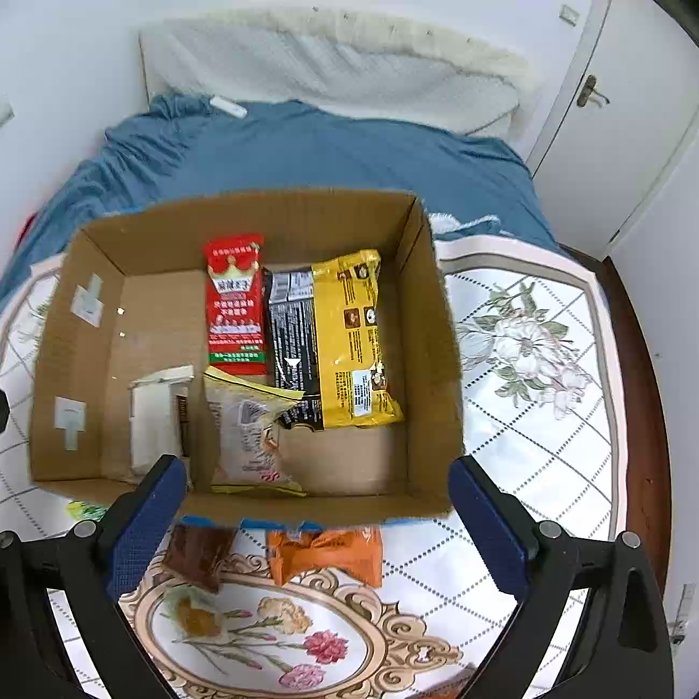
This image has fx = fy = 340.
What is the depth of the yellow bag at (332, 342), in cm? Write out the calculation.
Actual size: about 9.0 cm
Opposite edges: (270, 352), (378, 336)
Size in pixels = sqrt((378 - 270)^2 + (352 - 336)^2) = 109 px
Distance from the camera = focal length * actual size / size in pixels = 340 * 9.0 / 109 = 28.1 cm
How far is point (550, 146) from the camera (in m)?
0.93
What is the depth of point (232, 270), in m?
0.29
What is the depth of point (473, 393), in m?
0.28
